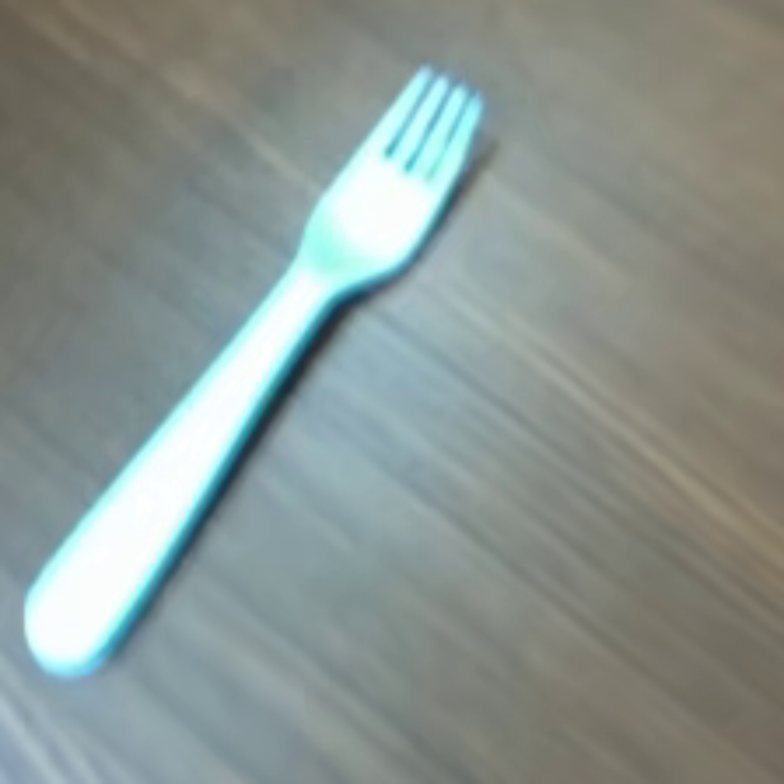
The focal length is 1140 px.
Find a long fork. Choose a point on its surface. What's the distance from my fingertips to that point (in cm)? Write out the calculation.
Where the fingertips would meet: at (406, 646), depth ≈ 9.5 cm
Long fork: at (390, 194), depth ≈ 27.8 cm
Forward = object depth − fingertip depth = 27.8 − 9.5 = 18.3 cm
Right of the fingertips ≈ -0.6 cm
Down from the fingertips ≈ -4.6 cm
Distance = √(forward² + right² + down²) = √(18.3² + (-0.6)² + (-4.6)²) = 18.9 cm
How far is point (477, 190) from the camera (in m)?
0.277
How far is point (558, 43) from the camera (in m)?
0.287
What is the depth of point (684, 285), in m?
0.260
